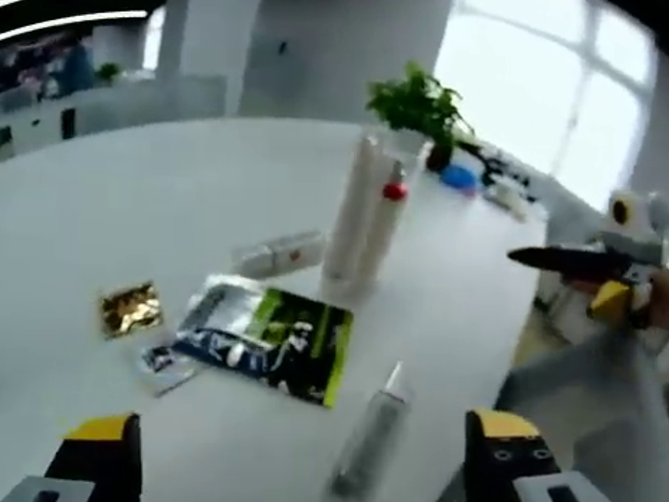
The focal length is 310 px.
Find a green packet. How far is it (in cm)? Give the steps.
Pixel: (274, 335)
Edges: (189, 309), (344, 361)
Size in pixels = √((344 - 189)² + (361 - 309)²) = 163 px
Actual size ≈ 15.6 cm
Distance = focal length × actual size / size in pixels = 310 × 15.6 / 163 = 29.7 cm
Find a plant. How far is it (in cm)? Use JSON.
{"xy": [417, 104], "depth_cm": 86.0}
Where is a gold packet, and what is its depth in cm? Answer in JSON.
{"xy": [130, 309], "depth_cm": 27.0}
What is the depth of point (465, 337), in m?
0.328
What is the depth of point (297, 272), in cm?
36.7
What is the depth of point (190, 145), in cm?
69.9
